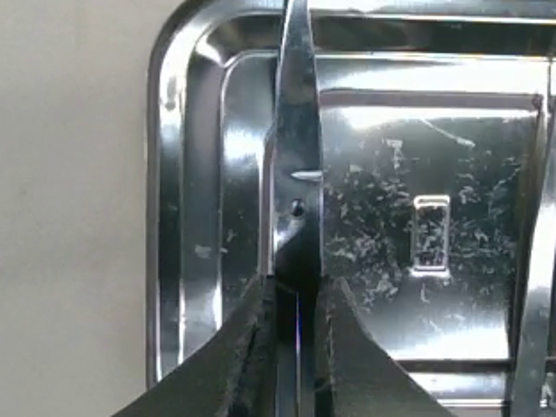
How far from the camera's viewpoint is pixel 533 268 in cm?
22.7

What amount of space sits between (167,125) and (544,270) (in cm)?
13.3

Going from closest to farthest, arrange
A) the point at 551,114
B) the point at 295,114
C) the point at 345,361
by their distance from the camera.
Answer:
the point at 345,361 → the point at 295,114 → the point at 551,114

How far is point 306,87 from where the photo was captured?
14.0 centimetres

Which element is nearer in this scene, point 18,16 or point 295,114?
point 295,114

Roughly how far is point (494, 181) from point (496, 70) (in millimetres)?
37

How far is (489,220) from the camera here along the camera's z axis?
0.743 feet

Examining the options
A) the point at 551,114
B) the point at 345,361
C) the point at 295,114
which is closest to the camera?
the point at 345,361

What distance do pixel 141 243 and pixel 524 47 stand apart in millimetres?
142

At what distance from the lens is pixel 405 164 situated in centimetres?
22.5

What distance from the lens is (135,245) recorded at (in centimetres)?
23.4

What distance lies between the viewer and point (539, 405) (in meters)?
0.233

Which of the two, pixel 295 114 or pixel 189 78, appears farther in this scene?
pixel 189 78

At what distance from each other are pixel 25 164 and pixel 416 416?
0.186 m

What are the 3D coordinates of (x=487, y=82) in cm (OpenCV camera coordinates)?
(6.9, -4.1, 22.0)

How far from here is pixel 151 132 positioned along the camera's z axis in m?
0.225

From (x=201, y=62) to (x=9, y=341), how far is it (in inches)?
4.42

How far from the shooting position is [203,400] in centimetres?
9.0

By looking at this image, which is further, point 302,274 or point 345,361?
point 302,274

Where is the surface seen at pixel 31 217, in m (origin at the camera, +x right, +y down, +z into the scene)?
(-0.080, 0.003, 0.234)

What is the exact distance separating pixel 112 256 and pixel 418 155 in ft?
0.347

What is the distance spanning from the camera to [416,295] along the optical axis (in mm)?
231

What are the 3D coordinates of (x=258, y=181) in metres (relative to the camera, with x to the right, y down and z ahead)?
(-0.006, -0.009, 0.226)
